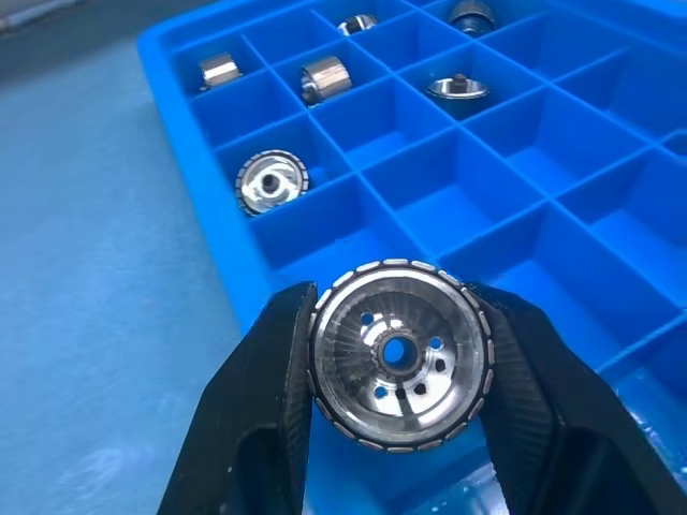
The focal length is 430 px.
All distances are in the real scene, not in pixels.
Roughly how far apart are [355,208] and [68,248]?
17.2 cm

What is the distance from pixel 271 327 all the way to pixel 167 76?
199 mm

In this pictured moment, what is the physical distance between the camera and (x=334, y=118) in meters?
0.218

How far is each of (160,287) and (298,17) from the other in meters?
0.193

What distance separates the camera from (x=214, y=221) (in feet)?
0.493

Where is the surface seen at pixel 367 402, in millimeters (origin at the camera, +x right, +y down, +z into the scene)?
(5, 28, 82)

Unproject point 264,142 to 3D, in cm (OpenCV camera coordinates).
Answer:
(-3.9, -5.9, 21.0)

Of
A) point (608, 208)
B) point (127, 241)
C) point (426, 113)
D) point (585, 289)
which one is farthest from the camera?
point (127, 241)

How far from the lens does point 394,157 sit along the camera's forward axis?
18.2cm

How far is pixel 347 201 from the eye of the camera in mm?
184

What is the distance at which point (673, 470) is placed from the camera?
0.124m

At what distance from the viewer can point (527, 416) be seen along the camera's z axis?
64 millimetres

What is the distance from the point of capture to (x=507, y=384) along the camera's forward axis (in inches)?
2.82

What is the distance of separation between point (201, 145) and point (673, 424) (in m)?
0.198

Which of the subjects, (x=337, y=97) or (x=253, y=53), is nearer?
(x=337, y=97)

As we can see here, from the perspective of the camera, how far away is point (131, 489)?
15.4 cm

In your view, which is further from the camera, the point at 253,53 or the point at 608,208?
the point at 253,53

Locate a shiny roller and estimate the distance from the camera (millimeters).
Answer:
(399, 371), 83 millimeters
